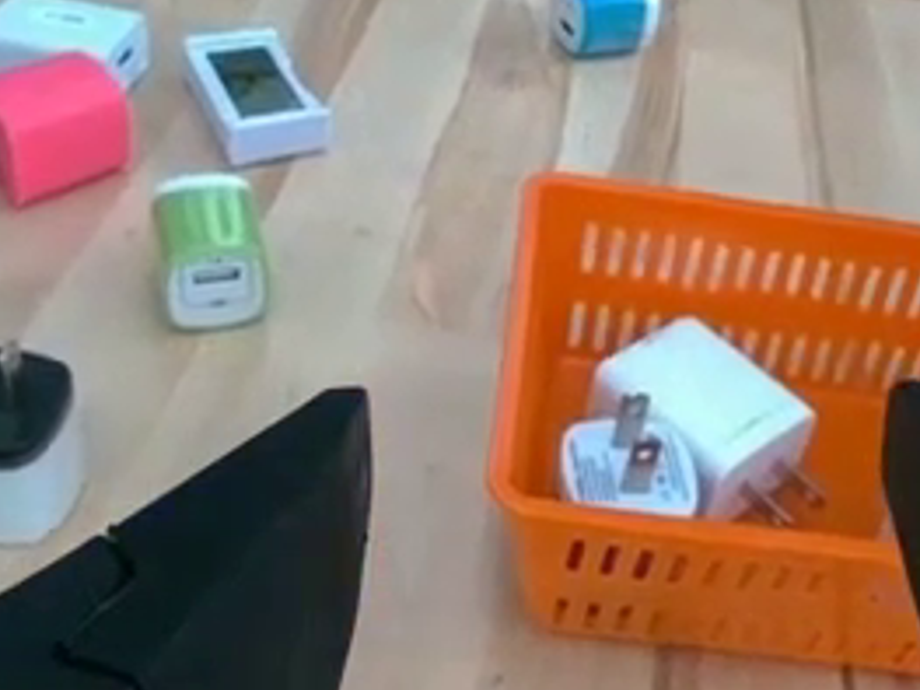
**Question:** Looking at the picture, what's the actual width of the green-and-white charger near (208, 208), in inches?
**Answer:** 1.1 in

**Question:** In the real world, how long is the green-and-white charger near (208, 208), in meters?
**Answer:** 0.043 m

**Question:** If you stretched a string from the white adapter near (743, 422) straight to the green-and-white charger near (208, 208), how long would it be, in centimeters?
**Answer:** 15.7 cm

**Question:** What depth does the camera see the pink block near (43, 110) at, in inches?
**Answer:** 13.5 in

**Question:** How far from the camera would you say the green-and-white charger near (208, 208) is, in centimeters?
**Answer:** 31.9 cm

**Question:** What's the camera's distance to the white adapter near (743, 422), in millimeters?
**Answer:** 282 mm

